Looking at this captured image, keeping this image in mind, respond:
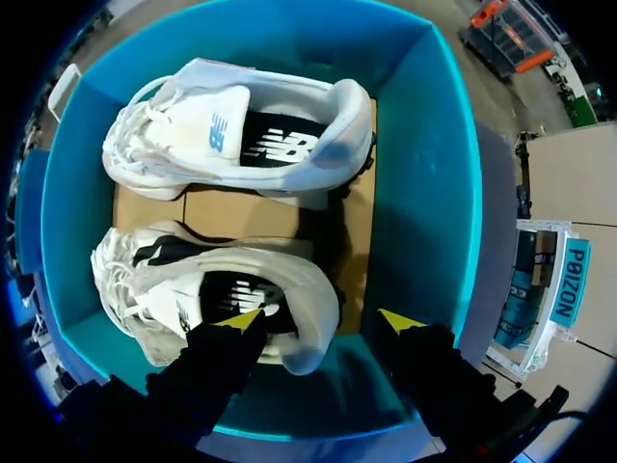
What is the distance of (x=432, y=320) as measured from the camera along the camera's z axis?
10.1cm

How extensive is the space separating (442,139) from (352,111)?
0.06m

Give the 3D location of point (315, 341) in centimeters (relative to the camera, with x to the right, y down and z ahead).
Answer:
(-0.3, 5.1, 9.0)

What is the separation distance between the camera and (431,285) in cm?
10.7

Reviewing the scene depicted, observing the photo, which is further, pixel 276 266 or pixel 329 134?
pixel 276 266

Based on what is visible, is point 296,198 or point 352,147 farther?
point 296,198

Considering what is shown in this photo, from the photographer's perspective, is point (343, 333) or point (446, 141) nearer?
point (446, 141)

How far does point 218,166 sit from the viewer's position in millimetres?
102

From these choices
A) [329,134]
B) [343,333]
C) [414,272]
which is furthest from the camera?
[343,333]

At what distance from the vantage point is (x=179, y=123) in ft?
0.34

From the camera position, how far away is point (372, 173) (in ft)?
0.68

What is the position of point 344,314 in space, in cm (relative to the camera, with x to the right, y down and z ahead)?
(2.6, 8.7, 21.4)

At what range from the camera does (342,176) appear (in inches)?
4.75

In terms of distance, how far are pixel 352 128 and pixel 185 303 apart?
0.449ft

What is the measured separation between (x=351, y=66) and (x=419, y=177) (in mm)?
131

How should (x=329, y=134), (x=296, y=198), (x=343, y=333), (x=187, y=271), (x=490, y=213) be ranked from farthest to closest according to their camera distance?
(x=490, y=213)
(x=343, y=333)
(x=296, y=198)
(x=187, y=271)
(x=329, y=134)

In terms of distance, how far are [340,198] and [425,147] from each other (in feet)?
0.32

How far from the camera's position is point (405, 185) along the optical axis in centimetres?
14.5

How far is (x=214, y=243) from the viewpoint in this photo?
0.634ft

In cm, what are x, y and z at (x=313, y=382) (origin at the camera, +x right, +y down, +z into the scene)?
(-0.7, 12.4, 14.2)

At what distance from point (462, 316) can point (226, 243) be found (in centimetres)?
20.6

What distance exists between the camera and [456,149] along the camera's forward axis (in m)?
0.09

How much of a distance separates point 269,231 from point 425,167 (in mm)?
152
